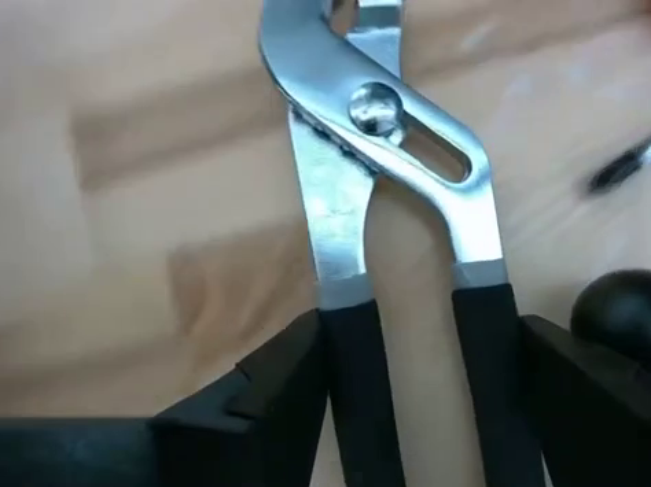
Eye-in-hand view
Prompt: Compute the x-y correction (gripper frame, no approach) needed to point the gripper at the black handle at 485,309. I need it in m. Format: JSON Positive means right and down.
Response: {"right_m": 0.013, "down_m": -0.011}

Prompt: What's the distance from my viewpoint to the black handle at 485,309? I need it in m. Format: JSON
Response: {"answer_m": 0.096}

